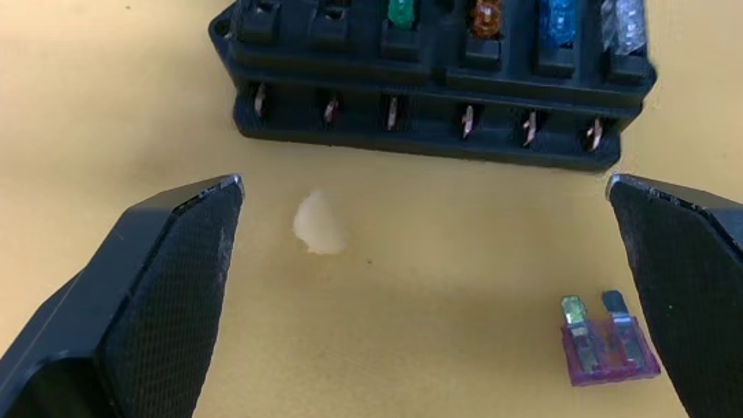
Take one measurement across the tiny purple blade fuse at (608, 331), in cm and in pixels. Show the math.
Real span ≈ 1.8 cm
Endpoints: (603, 294), (615, 381)
Span in pixels = √((615 − 603)² + (381 − 294)²) = 88 px
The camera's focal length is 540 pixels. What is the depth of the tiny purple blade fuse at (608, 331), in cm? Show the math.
Distance from the camera = focal length × real span ÷ span in pixels = 540 × 1.8 ÷ 88 = 11.0 cm
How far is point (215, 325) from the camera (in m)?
0.086
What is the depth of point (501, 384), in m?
0.111
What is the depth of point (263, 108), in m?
0.131
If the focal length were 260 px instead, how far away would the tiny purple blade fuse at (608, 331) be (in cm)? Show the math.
Distance from the camera = focal length × real span ÷ span in pixels = 260 × 1.8 ÷ 88 = 5.3 cm
